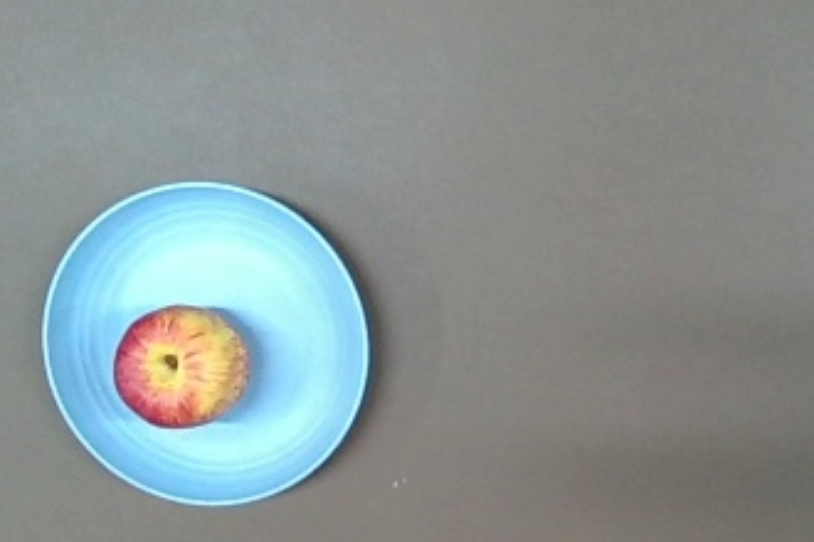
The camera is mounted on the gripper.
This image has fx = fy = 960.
<question>How much jaw opening does the apple @ 181,370 require (cm)? Digits only.</question>
<answer>7.4</answer>
<question>Grasp planning: width of the blue plate (cm)? Digits only.</question>
<answer>20.0</answer>
